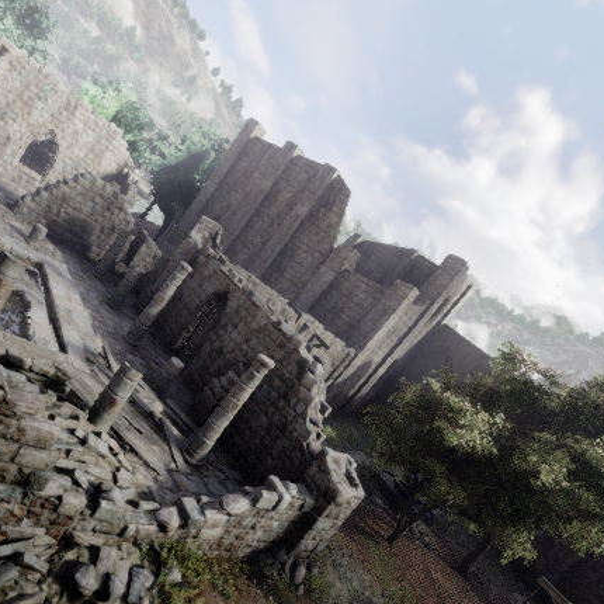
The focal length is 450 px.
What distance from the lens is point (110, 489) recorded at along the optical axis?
27.7 feet

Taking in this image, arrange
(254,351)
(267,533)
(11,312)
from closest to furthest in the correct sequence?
(267,533) < (11,312) < (254,351)

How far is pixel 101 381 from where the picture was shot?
42.1 ft

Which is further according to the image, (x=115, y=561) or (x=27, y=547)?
(x=115, y=561)

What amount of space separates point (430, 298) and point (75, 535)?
2869 cm

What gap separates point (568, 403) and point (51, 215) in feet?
85.0

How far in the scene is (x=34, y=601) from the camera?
22.4 feet

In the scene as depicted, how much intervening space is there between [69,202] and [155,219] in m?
57.3

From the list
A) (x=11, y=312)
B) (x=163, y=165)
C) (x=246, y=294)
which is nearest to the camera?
(x=11, y=312)

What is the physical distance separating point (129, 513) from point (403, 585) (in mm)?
12068

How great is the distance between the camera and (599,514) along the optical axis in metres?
16.8

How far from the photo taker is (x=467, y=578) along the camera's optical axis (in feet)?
69.3

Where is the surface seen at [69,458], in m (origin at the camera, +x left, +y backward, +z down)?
(4.86, -8.65, 3.26)

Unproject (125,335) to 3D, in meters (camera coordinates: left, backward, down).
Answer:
(7.28, -17.84, 1.37)

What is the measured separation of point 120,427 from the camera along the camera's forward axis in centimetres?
1156

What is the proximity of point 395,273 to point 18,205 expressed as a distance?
28.0 meters

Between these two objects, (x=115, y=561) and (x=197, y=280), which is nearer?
(x=115, y=561)

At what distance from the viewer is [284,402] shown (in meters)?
15.0

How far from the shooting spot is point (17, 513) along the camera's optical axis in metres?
7.11

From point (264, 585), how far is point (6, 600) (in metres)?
6.49

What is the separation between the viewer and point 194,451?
12.8 m

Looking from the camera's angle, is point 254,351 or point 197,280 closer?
point 254,351

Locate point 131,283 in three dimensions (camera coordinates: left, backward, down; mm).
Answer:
(7949, -20417, -843)
